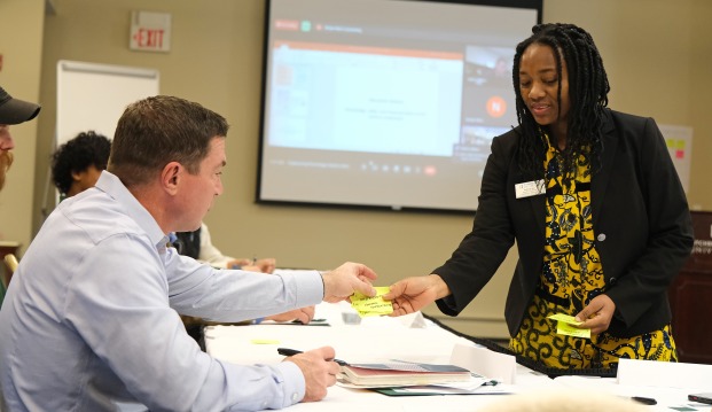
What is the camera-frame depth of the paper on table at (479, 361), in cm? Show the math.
Edges: (451, 353), (516, 372)
Real size across the line of sight ≈ 16.2 cm
Size in pixels = √((516 - 451)² + (372 - 353)²) = 68 px
Focal length ≈ 840 px
Distance from the camera = focal length · real size / size in pixels = 840 · 16.2 / 68 = 200.1 cm
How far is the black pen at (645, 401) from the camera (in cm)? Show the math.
Edges: (630, 398), (657, 402)
Real size across the line of sight ≈ 5.6 cm
Size in pixels = √((657 - 630)² + (402 - 398)²) = 27 px
Distance from the camera = focal length · real size / size in pixels = 840 · 5.6 / 27 = 174.2 cm
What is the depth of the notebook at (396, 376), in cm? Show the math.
Edges: (339, 375), (470, 373)
Real size across the line of sight ≈ 29.3 cm
Size in pixels = √((470 - 339)² + (375 - 373)²) = 131 px
Distance from the camera = focal length · real size / size in pixels = 840 · 29.3 / 131 = 187.9 cm
